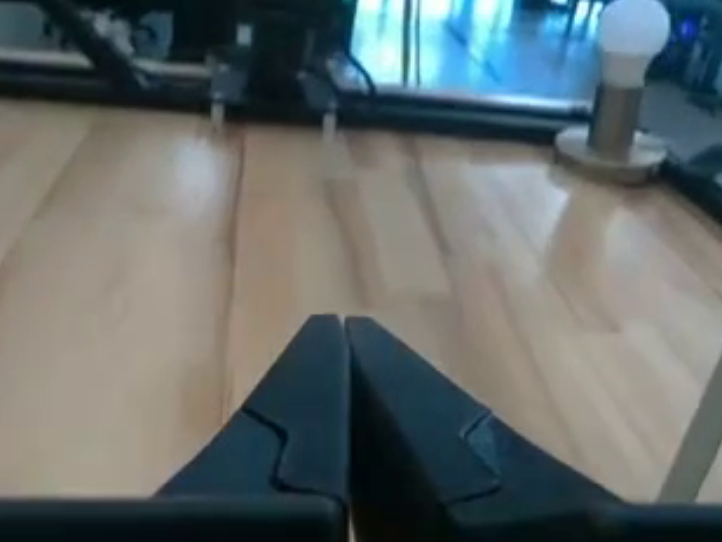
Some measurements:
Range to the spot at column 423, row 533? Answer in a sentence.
From where the picture was taken, the spot at column 423, row 533 is about 6.9 cm away.
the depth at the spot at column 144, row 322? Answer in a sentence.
From where the picture was taken, the spot at column 144, row 322 is about 39.6 cm away.
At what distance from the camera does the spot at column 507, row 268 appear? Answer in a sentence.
By my estimate, the spot at column 507, row 268 is 51.3 cm from the camera.
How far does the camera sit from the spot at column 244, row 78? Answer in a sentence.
In camera coordinates, the spot at column 244, row 78 has a depth of 71.3 cm.
